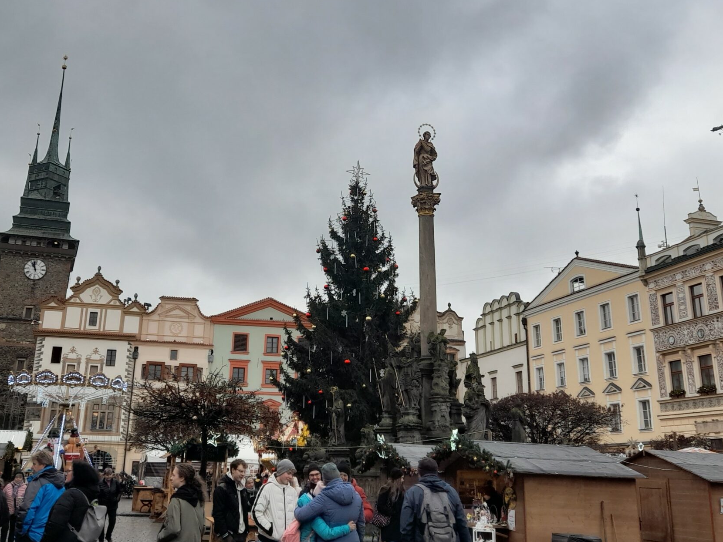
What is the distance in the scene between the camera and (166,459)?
3508cm

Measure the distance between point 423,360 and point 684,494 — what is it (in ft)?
42.1

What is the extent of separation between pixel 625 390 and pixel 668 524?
99.9ft

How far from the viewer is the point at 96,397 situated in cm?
3133

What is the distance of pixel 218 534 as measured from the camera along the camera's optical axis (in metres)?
8.88

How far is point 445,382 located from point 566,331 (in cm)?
2461

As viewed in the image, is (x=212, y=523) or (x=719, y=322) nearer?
(x=212, y=523)

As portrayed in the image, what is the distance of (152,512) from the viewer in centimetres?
2422

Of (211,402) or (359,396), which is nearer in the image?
(211,402)

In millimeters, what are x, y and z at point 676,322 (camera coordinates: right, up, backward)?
(15983, -2621, -37335)

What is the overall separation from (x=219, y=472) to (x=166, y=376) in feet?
82.9

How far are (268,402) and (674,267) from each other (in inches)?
1093

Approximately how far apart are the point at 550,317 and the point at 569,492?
38.0m

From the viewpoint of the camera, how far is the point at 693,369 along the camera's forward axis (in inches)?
1410

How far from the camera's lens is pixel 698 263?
36372 millimetres

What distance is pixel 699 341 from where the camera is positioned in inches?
1392

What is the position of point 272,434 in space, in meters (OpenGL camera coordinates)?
(-4.76, -8.70, -38.25)

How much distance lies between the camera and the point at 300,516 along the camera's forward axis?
6.82 m

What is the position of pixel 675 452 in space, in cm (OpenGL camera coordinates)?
(501, -289, -1180)

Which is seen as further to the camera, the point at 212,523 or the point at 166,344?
the point at 166,344

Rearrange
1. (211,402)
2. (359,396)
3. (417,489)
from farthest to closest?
(359,396)
(211,402)
(417,489)

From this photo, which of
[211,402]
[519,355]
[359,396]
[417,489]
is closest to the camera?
[417,489]

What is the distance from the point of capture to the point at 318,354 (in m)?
34.3
